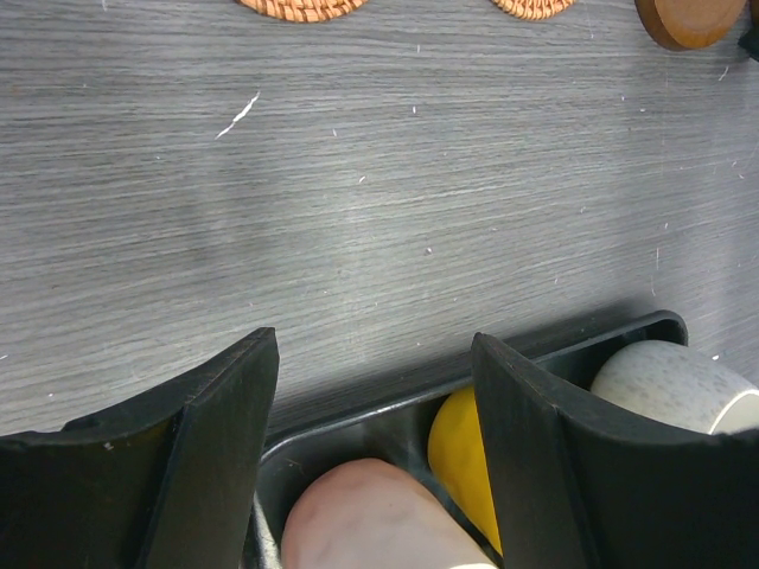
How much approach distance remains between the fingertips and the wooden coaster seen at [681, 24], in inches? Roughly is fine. 9 in
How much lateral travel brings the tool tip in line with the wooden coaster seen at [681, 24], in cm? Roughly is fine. 19 cm right
